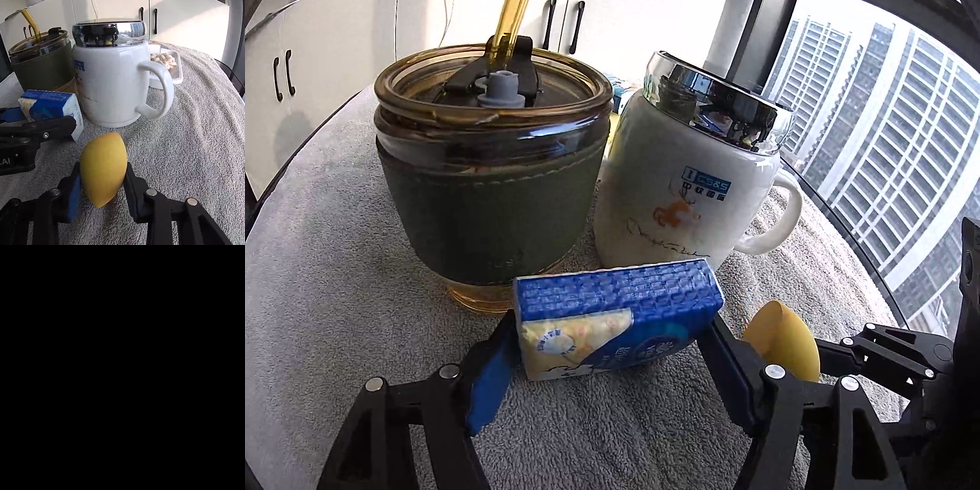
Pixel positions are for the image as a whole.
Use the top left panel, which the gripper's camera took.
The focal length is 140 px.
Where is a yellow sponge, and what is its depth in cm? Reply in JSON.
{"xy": [103, 169], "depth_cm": 9.3}
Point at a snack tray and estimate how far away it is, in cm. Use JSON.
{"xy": [174, 64], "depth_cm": 22.4}
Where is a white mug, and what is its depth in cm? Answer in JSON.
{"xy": [113, 80], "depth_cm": 12.2}
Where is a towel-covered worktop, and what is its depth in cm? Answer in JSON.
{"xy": [215, 144], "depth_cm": 13.8}
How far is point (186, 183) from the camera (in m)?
0.116
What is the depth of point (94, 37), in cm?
9.9
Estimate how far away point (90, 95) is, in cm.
14.2
